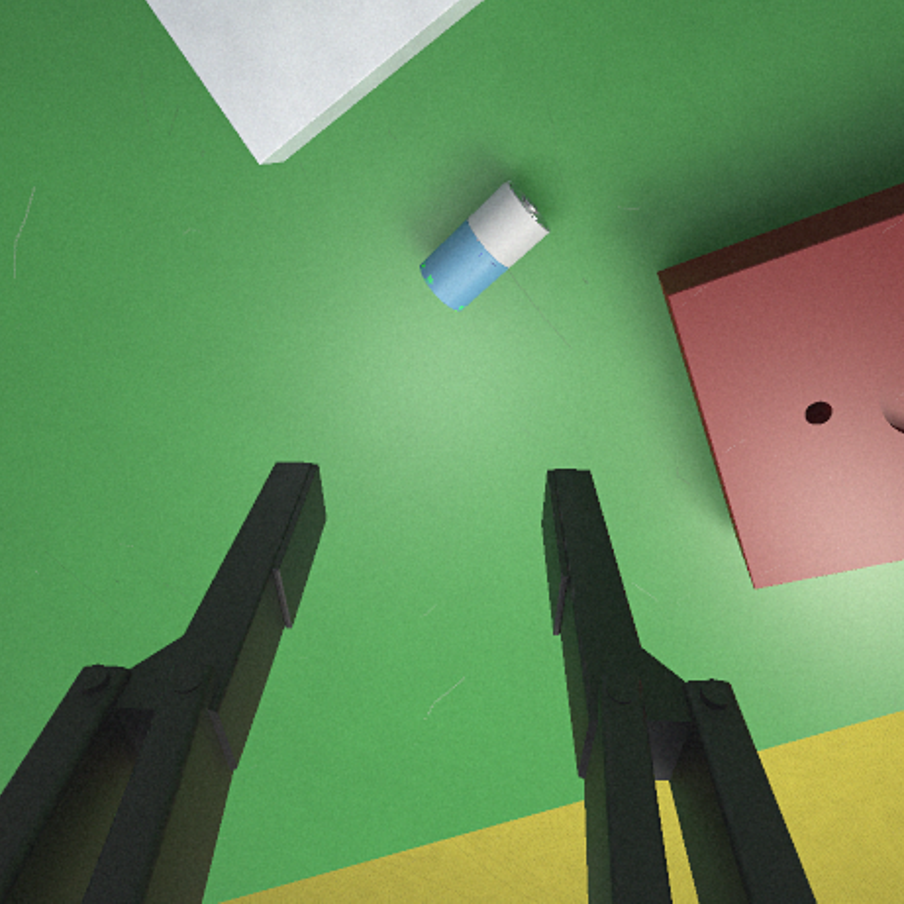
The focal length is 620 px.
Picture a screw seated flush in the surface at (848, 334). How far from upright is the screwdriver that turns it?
~0°.
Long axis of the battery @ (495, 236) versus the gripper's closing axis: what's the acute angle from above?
~44°.
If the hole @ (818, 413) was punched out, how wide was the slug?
~0.010 m.
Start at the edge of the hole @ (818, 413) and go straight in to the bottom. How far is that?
~0.015 m.
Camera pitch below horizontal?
~60°.
